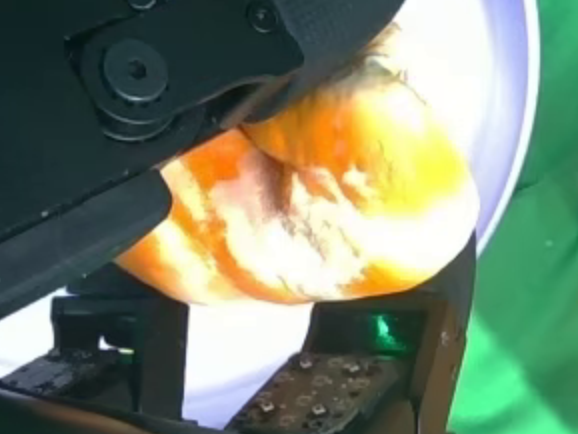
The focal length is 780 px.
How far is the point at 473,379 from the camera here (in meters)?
0.282

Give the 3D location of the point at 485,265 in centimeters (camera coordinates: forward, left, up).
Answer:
(25.5, -6.5, -1.6)

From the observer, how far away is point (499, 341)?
27.4cm

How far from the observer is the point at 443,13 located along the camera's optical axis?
0.579ft

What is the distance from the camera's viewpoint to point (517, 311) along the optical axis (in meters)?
0.269

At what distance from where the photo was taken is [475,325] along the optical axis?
26.8 cm

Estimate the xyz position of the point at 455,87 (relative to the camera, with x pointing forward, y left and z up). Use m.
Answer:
(0.186, -0.039, 0.030)

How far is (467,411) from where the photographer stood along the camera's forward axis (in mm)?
291

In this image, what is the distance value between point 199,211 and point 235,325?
112 mm

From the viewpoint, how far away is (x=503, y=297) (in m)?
0.264

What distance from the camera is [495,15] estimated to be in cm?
17.7

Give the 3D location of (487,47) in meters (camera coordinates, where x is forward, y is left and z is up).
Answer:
(0.182, -0.046, 0.039)

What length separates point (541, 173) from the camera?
238 millimetres
